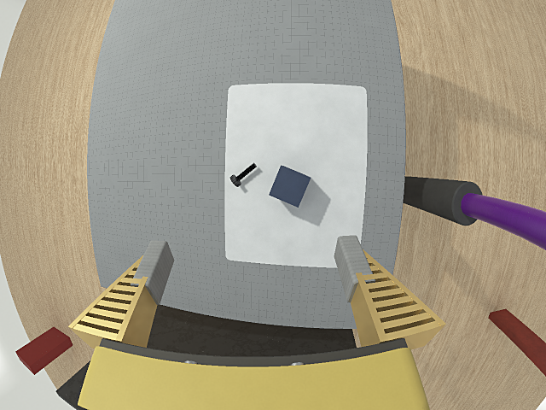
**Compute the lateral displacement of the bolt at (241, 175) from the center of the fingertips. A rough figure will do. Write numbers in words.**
four centimetres left

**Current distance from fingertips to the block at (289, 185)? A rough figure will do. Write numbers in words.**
twenty-seven centimetres

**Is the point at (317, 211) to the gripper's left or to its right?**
right

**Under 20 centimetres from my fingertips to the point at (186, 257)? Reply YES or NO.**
NO

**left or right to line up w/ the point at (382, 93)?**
right

